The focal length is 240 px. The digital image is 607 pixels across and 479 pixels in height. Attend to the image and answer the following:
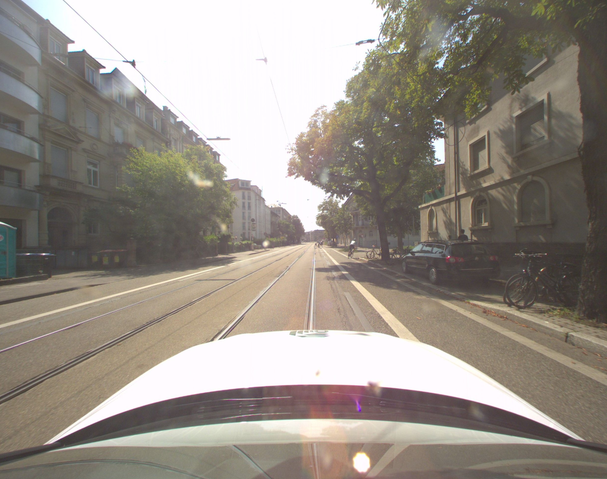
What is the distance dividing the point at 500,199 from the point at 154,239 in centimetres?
2298

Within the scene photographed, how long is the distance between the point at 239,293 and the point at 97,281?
7.59 m

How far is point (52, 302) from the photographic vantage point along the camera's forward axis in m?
6.56

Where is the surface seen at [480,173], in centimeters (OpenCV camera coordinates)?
(945, -351, 1270)

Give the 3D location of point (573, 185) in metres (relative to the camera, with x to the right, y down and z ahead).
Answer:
(9.24, -1.82, 8.10)

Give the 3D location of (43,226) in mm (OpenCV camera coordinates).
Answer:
(-16174, -771, 15053)

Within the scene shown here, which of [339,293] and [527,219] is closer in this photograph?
[339,293]

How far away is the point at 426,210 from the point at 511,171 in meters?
8.37

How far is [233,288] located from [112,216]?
14.0 m

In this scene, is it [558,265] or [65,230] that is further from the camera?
[65,230]

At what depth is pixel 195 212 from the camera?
19093 mm

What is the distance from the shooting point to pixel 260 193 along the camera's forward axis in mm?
79428

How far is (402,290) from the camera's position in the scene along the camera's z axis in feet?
23.5

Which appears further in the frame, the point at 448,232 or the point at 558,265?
the point at 448,232

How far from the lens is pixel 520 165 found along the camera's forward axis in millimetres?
10240

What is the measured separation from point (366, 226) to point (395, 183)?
32.7 metres

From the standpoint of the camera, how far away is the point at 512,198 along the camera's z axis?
420 inches

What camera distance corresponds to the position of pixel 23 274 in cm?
1020

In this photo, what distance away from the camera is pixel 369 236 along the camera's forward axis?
1982 inches

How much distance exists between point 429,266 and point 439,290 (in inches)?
63.0

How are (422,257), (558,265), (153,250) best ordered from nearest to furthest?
(558,265), (422,257), (153,250)

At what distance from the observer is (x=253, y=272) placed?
39.0 feet

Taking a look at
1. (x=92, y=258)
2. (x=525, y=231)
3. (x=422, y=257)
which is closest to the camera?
(x=422, y=257)
